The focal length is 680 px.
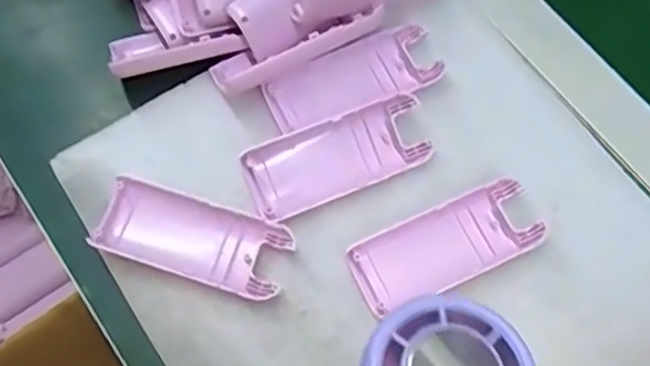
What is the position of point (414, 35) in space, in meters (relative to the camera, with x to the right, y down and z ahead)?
(0.054, -0.090, 0.415)

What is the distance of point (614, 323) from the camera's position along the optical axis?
1.209 feet

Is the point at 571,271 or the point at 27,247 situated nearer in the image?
the point at 571,271

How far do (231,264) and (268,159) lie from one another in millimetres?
61

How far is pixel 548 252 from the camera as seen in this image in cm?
37.8

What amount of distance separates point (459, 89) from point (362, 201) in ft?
0.297

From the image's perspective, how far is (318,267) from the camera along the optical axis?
1.223 feet

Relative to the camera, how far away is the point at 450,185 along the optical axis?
38.7 cm

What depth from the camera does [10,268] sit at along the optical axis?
22.41 inches

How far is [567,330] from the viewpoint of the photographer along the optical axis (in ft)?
1.199

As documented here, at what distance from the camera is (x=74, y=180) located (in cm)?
38.8

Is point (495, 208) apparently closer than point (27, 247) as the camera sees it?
Yes

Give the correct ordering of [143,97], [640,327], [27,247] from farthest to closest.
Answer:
[27,247] > [143,97] > [640,327]

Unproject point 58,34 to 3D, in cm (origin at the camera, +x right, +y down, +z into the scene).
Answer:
(-17.4, -9.7, 44.5)

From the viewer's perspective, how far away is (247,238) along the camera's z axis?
37.3cm

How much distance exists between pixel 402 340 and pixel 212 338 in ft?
0.560

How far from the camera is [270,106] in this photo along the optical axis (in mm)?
413

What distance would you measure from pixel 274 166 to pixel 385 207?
0.216 ft

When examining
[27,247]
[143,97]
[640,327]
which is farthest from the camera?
[27,247]

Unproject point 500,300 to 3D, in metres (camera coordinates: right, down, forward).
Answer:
(0.094, 0.063, 0.366)

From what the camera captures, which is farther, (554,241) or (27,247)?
(27,247)

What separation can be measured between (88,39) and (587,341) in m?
0.348

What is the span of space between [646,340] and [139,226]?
0.281 metres
